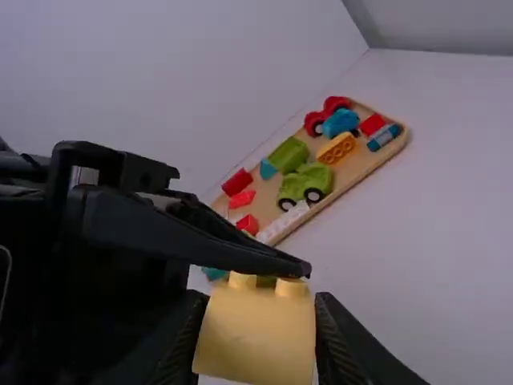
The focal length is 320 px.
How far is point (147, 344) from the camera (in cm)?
6.4
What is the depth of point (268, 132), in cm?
79.4
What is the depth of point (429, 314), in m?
0.26
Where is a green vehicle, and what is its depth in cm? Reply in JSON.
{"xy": [310, 184], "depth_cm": 45.8}
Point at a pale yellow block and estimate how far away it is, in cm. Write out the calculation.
Pixel: (257, 334)
Edge pixels: (203, 323), (314, 336)
Size in the image = sqrt((314 - 203)^2 + (336 - 323)^2) = 112 px
Physical size: about 3.1 cm
Depth = focal length * physical size / size in the image = 320 * 3.1 / 112 = 8.9 cm
